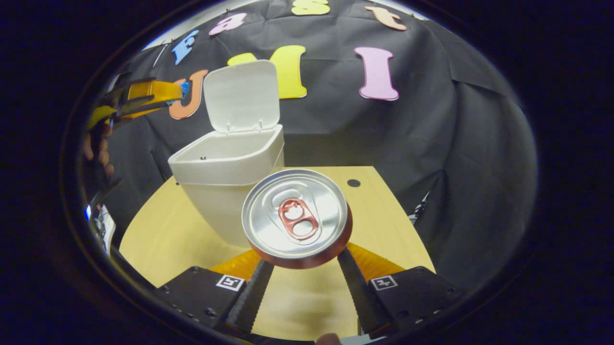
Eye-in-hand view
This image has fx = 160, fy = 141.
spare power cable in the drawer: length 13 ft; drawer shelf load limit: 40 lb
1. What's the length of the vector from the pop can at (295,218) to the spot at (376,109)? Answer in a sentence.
The direct distance between the pop can at (295,218) and the spot at (376,109) works out to 605 mm.
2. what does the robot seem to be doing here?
it looks like the gripper is holding a drink can near an open white bin, probably to throw it away.
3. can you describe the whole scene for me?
a gripper with black and orange fingers is holding a drink can above a light wood-coloured table, with a white bin standing open behind it. black fabric hangs in the background with colourful letters on it, and another yellow and black gripper shows on the left.
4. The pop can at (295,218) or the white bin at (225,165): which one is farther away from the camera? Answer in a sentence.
Of the pop can at (295,218) and the white bin at (225,165), the more remote from the camera is the white bin.
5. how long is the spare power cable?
13 ft
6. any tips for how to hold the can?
grip it gently around the sides and keep it upright so it doesn't get crushed or spill.
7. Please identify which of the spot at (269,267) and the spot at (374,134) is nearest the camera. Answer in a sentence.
When the spot at (269,267) and the spot at (374,134) are compared by distance to the camera, the closer is the spot at (269,267).
